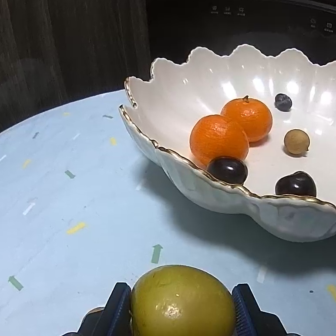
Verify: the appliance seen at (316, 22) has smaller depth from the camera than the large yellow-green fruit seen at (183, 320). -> No
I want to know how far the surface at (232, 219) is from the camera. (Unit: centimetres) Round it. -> About 17 centimetres
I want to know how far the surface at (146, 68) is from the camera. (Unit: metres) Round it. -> About 0.64 metres
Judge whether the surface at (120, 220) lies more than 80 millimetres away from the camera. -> Yes
